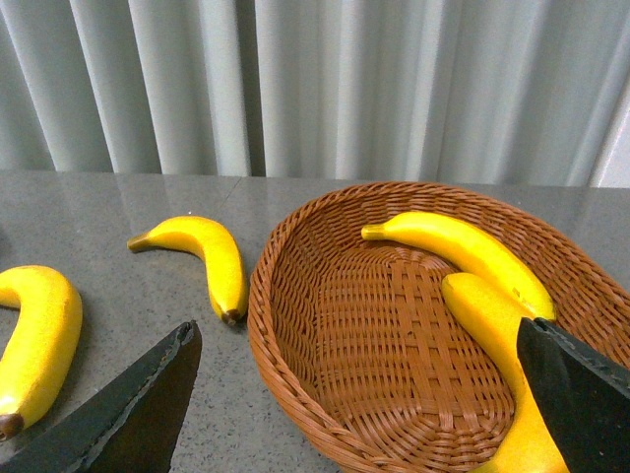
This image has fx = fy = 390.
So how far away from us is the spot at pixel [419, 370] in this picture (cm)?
27.4 centimeters.
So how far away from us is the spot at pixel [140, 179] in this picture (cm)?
61.5 centimeters.
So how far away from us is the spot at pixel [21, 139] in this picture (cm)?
65.4 centimeters.
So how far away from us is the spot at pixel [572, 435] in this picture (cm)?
8.2 centimeters.
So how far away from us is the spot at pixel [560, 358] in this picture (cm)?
8.3 centimeters.
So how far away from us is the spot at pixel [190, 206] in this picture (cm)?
53.2 centimeters.
